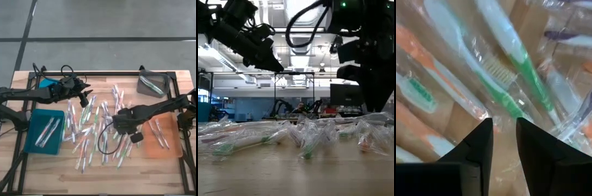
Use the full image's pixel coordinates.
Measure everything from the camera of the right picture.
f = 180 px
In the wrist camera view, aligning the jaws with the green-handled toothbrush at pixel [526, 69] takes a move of 16 millimetres right and 27 millimetres up.
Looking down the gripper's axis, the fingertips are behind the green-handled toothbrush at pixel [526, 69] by 41 millimetres.
